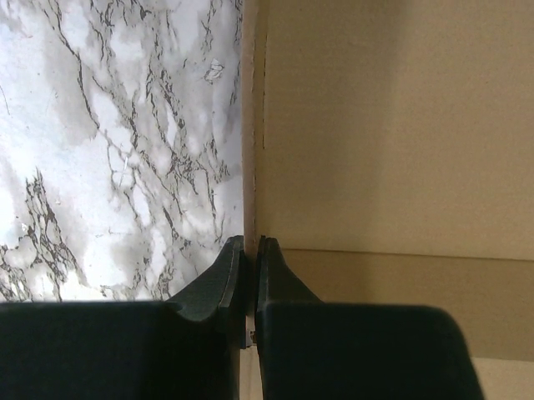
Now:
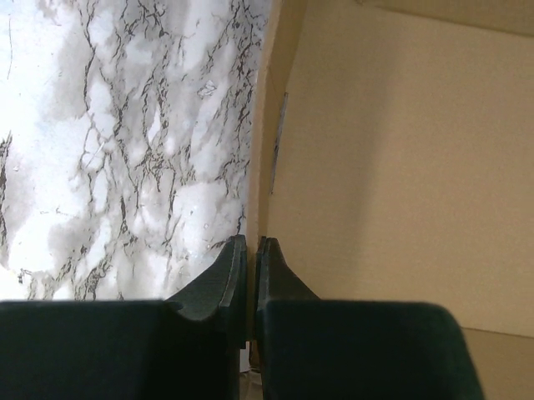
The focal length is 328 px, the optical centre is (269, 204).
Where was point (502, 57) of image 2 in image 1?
out of view
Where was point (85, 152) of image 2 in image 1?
[113, 171]
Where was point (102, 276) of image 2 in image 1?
[170, 279]
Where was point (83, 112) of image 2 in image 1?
[94, 130]
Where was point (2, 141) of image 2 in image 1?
[34, 178]
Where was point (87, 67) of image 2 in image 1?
[79, 80]
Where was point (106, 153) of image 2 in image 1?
[133, 168]
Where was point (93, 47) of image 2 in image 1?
[76, 54]
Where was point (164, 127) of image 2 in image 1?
[181, 126]
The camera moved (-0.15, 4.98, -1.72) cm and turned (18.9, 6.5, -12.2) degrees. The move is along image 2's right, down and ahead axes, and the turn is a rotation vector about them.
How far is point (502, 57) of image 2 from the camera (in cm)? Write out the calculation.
Match in image 1: out of view, so can't triangulate
Depth by eye ≈ 19.6 cm
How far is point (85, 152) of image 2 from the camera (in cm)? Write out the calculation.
Match in image 1: (113, 171)
Lens distortion: small
Without the rotation = (113, 171) rotated by (-18.9, -6.5, 12.2) degrees = (63, 242)
Shift in y = 242 - 152 = 90 px
Pixels from centre = 242 - 204 = 38 px
Depth = (focal length × move down - pixels from centre × move ahead) / shift = (328 × 4.98 - 38 × (-1.72)) / 90 = (1633.44 - (-65.36)) / 90 = 1698.8 / 90 = 18.9 cm
